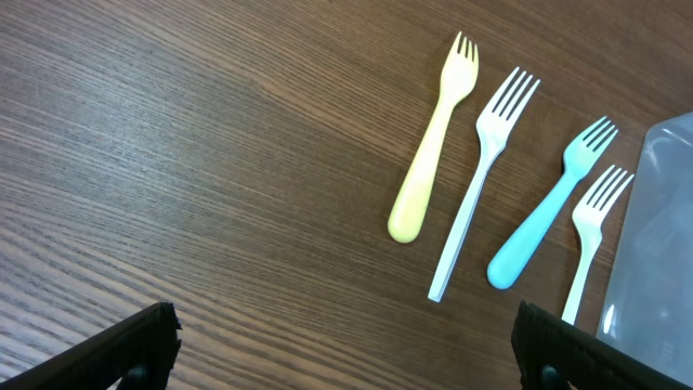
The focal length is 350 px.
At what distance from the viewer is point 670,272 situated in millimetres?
279

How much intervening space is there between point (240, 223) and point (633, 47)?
0.36 m

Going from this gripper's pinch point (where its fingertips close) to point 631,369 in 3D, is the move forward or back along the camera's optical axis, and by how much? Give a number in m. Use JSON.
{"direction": "back", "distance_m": 0.035}

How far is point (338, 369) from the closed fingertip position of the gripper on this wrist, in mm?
133

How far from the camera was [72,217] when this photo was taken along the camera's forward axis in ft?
0.61

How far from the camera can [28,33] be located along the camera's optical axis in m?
0.19

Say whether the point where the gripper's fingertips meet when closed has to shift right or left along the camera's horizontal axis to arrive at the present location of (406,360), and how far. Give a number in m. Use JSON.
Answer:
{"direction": "right", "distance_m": 0.038}

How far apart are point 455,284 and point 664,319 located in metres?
0.18

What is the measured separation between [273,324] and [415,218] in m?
0.11

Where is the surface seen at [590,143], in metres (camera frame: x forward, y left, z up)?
(0.273, -0.190, 0.041)

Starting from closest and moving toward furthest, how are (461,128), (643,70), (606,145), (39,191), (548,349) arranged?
(548,349)
(39,191)
(461,128)
(606,145)
(643,70)

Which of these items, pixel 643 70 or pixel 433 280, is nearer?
pixel 433 280

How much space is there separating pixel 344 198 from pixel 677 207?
0.28 metres

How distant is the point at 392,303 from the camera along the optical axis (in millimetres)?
222

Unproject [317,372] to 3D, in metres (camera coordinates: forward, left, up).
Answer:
(0.205, 0.017, -0.103)

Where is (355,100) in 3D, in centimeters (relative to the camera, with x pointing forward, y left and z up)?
(23.5, -0.6, 6.4)

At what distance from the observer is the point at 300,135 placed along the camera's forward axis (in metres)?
0.22

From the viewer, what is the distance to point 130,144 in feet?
0.65

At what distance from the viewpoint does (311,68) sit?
0.23m

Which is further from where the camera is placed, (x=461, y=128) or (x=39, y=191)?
(x=461, y=128)

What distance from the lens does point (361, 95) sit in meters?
0.24

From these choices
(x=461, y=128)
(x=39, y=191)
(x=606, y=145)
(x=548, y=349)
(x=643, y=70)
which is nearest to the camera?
(x=548, y=349)

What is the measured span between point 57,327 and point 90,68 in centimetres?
14.1

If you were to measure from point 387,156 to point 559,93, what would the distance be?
0.522 feet

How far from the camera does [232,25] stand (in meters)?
0.22

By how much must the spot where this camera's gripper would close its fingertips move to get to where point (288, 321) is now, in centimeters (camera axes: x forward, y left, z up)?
(11.0, 3.3, -4.0)
